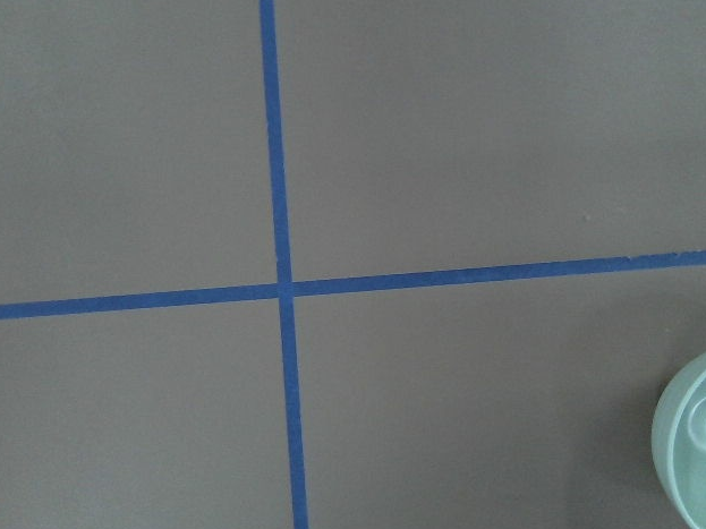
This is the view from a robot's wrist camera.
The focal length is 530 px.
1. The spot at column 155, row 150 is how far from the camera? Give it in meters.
~0.356 meters
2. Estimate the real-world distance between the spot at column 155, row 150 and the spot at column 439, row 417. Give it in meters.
~0.265 meters
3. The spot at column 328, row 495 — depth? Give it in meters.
~0.361 meters
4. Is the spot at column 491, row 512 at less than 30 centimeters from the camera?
no
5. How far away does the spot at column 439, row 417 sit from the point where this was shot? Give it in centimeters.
~36.1 centimeters
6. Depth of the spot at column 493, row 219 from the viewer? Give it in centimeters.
~35.9 centimeters
